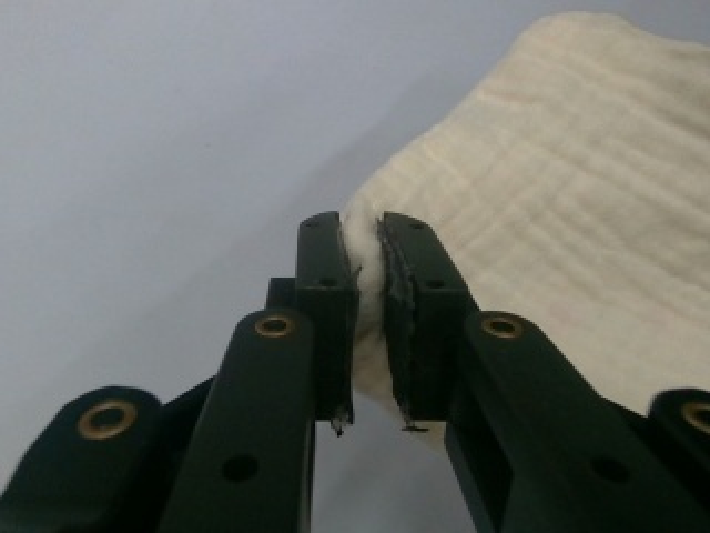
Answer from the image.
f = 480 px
Depth of the surface at [65, 358] from the viewer?
I'd say 16.0cm.
what is distance between the surface at [187, 72] and the surface at [183, 192]
About 6.9cm.
Which lies at a shorter distance from the camera: the surface at [12, 129] or the surface at [194, 296]?
The surface at [194, 296] is closer to the camera.
how far away is the surface at [349, 474] from the camera in this shot
14.8cm or so.
In three-dimensional space, how far apart are the surface at [65, 358] and the surface at [12, 129]?
11.2cm or so.
Of the surface at [187, 72] and the surface at [185, 256], is the latter farther from the camera? Reply YES or NO.
NO
